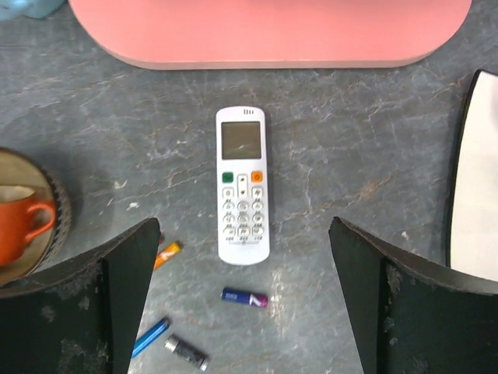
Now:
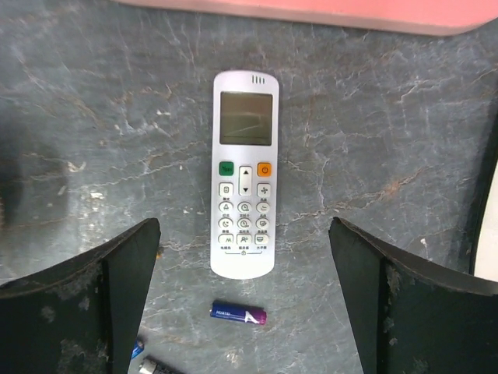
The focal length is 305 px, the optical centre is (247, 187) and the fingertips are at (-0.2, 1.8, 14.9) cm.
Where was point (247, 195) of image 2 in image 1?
[244, 196]
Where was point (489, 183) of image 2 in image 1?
[457, 181]
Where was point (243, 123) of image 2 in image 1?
[238, 143]
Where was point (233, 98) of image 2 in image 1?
[230, 126]
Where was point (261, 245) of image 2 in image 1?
[257, 236]
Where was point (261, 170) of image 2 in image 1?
[254, 177]
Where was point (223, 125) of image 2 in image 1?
[224, 146]
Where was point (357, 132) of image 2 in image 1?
[334, 146]
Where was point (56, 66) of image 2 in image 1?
[108, 115]
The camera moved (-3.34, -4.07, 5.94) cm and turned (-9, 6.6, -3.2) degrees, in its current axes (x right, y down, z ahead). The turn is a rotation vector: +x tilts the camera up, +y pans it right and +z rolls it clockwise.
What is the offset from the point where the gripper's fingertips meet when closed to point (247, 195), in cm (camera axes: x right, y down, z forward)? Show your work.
Same point in image 1: (244, 196)
Lens distortion: small
With the camera's turn undone = (244, 196) rotated by (9, -6.6, 3.2) degrees = (209, 147)
Parallax in y = 147 − 195 = -48 px
Pixels from centre = 147 − 187 = -40 px
Depth = (focal length × move down − pixels from centre × move ahead) / parallax = (305 × (-4.07) − (-40) × 5.94) / (-48) = (-1241.35 − (-237.6)) / (-48) = -1003.75 / (-48) = 20.9 cm
Right of the camera = (x − centre x) × depth / focal length = (247 − 247) × 20.9 / 305 = 0.0 cm
Down from the camera = (y − centre y) × depth / focal length = (195 − 187) × 20.9 / 305 = 0.5 cm
From the fingertips = (right, down, depth) − fingertips = (0.0, 0.5, 20.9) − (-0.2, 1.8, 14.9) = (0.2, -1.3, 6.0) cm
Would the fingertips close on that exact spot? no
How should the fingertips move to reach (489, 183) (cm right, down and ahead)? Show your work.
Same point in image 1: (457, 181)
Lens distortion: small
With the camera's turn undone = (457, 181) rotated by (9, -6.6, 3.2) degrees = (412, 145)
Parallax in x = 412 − 489 = -77 px
Pixels from centre = 412 − 247 = 165 px
Depth = (focal length × move right − pixels from centre × move ahead) / parallax = (305 × (-3.34) − 165 × 5.94) / (-77) = (-1018.7 − 980.1) / (-77) = -1998.8 / (-77) = 26.0 cm
Right of the camera ≈ 20.9 cm
Down from the camera ≈ -0.3 cm
From the fingertips = (right, down, depth) − fingertips = (20.9, -0.3, 26.0) − (-0.2, 1.8, 14.9) = (21.1, -2.1, 11.1) cm
Would the fingertips close on that exact spot? no
